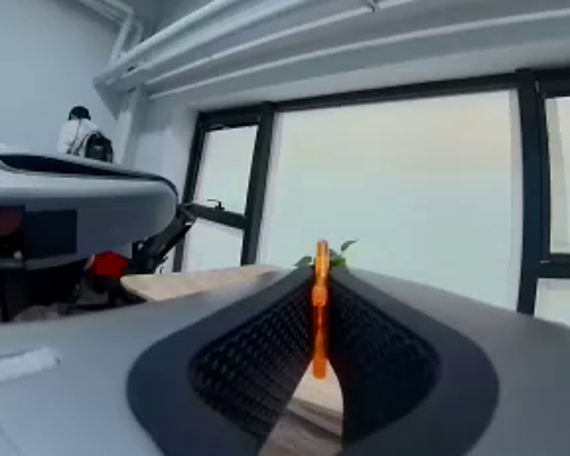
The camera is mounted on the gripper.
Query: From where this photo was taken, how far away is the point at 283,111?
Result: The point at 283,111 sits 1.946 metres from the camera.
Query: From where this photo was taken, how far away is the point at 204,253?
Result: The point at 204,253 sits 2.489 metres from the camera.
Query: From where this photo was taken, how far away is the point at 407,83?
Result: The point at 407,83 sits 1.327 metres from the camera.
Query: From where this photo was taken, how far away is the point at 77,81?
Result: The point at 77,81 sits 2.455 metres from the camera.
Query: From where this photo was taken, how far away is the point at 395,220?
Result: The point at 395,220 sits 1.478 metres from the camera.
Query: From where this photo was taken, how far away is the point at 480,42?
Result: The point at 480,42 sits 0.847 metres from the camera.
